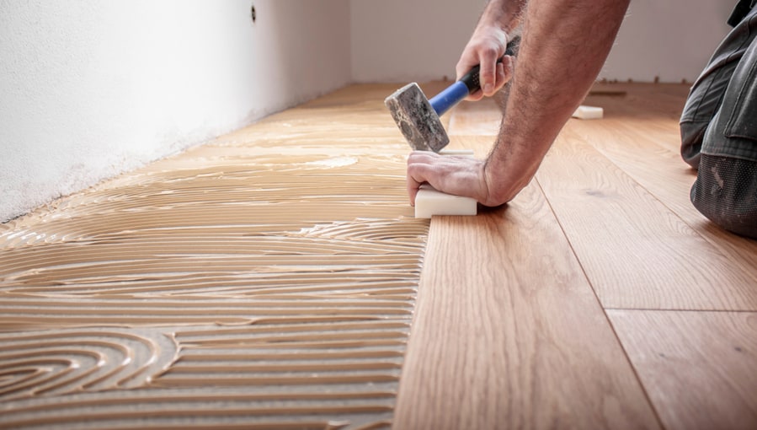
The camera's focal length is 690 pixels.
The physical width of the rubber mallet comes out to 10.8 cm.
